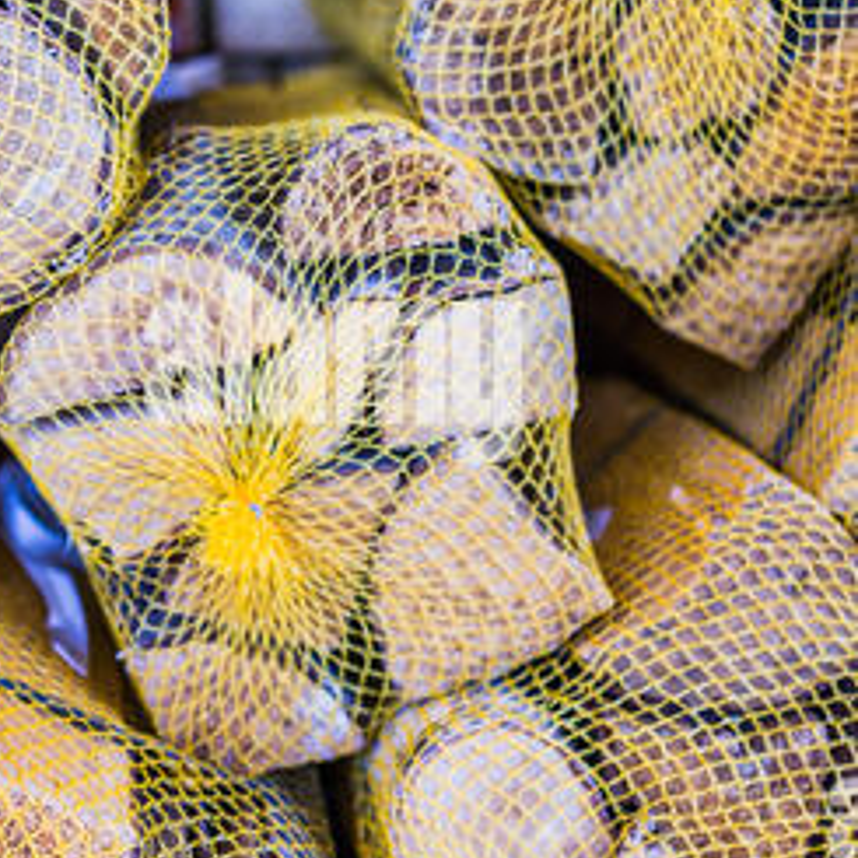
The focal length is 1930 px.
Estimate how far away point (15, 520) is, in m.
0.938
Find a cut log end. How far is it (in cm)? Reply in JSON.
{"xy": [1, 155], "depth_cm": 75.6}
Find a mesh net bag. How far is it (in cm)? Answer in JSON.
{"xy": [309, 425], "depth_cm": 76.6}
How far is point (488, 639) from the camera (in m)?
0.801
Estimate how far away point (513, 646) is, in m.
0.805
